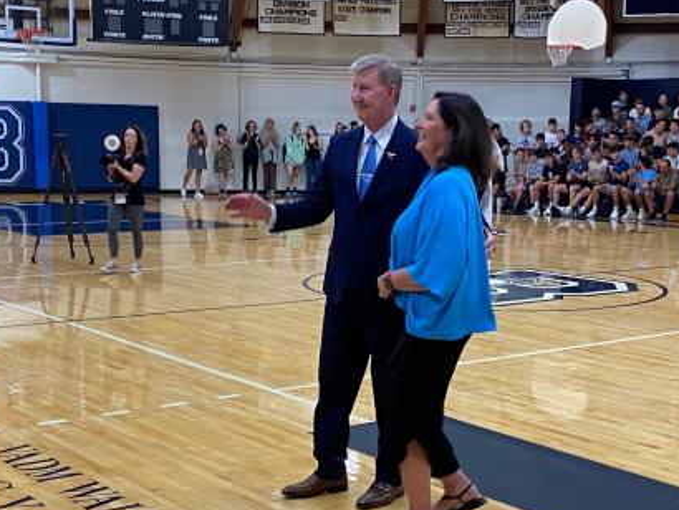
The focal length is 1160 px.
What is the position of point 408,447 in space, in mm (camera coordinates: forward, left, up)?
(4022, -240, -674)

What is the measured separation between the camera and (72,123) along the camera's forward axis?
2483cm

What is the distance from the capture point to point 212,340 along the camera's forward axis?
26.1 feet

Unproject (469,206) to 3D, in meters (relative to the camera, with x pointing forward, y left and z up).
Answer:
(3.83, -0.43, 0.16)

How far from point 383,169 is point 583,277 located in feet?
25.6

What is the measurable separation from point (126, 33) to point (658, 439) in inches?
721

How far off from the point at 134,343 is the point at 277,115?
1917 cm

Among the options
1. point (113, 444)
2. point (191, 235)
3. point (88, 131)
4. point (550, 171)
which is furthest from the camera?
point (88, 131)

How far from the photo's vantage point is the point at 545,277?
11.6m

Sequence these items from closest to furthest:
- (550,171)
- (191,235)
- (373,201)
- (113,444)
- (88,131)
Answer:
1. (373,201)
2. (113,444)
3. (191,235)
4. (550,171)
5. (88,131)

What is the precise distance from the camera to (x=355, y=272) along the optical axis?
437cm

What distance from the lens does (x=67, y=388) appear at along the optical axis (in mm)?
6415

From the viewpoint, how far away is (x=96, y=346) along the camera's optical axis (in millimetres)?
7657

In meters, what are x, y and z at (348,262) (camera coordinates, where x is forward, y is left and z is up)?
(4.38, -0.04, -0.03)

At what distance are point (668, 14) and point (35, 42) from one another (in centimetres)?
1187

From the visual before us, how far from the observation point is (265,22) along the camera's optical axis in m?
24.6

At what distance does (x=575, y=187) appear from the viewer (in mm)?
20268

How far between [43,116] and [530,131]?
1000cm

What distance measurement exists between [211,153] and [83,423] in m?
20.8

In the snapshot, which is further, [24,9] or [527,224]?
[24,9]

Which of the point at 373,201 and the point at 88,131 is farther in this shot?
the point at 88,131

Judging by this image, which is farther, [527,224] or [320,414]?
[527,224]

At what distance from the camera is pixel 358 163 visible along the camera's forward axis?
14.4ft
